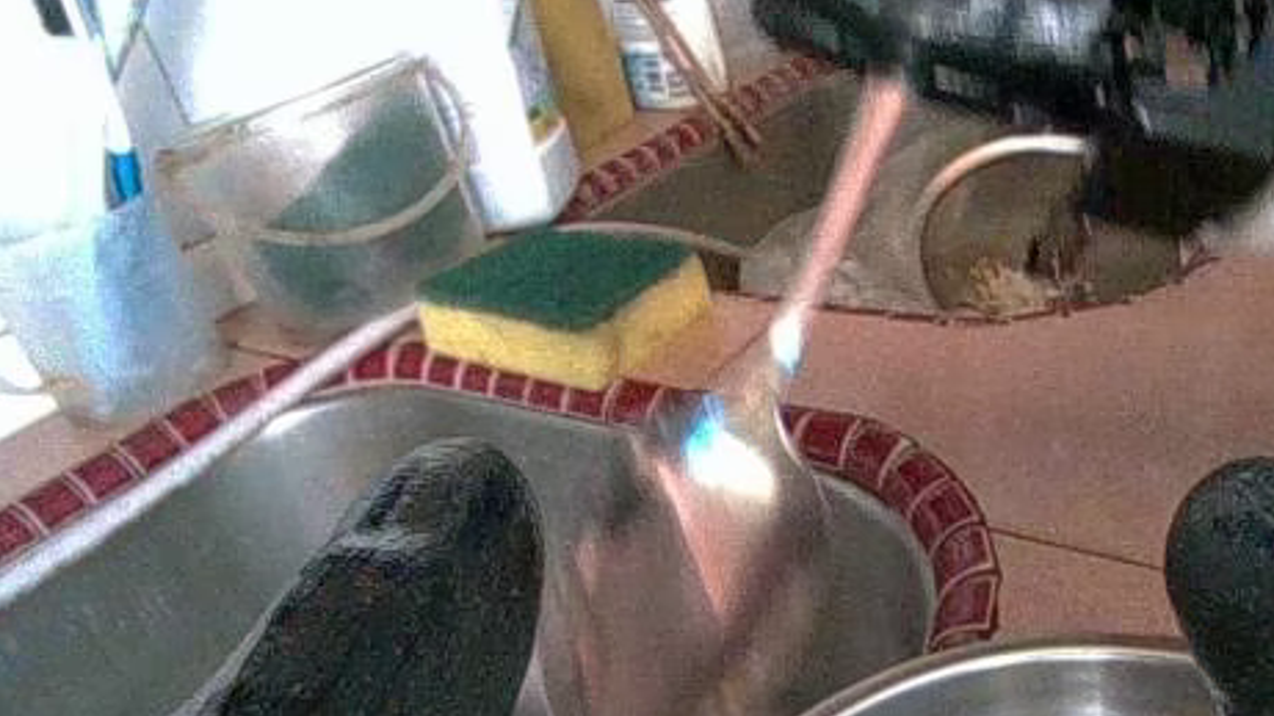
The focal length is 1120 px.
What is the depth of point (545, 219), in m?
0.545
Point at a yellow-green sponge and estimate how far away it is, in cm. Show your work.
Pixel: (565, 305)
Endpoints: (427, 285), (692, 325)
Span in the image = √((692 − 427)² + (325 − 285)²) = 268 px
Real span ≈ 10.5 cm
Distance from the camera = focal length × real span / span in the image = 1120 × 10.5 / 268 = 43.9 cm
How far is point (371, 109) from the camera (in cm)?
44.7
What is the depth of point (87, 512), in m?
0.397
